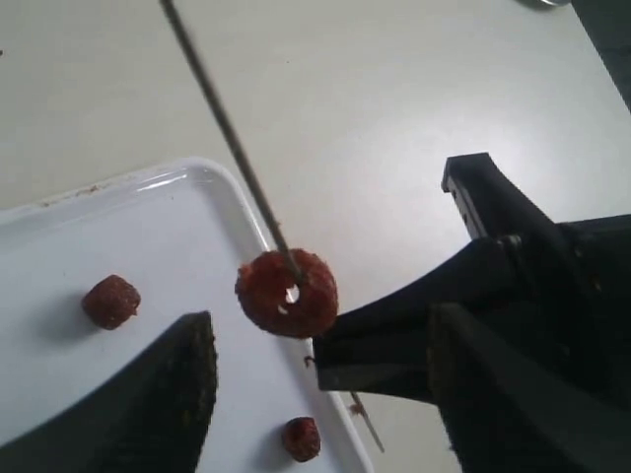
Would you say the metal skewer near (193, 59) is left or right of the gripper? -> left
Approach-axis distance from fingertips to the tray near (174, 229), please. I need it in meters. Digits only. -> 0.185
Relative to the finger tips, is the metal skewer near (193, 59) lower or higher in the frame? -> higher
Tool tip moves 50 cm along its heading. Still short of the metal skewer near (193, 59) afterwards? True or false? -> false
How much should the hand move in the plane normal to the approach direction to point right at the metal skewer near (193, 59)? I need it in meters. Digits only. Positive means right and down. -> [-0.088, -0.053]
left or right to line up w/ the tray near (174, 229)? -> left
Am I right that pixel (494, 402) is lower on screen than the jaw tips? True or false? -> true
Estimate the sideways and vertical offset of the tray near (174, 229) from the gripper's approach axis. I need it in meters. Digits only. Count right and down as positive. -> [-0.090, 0.045]
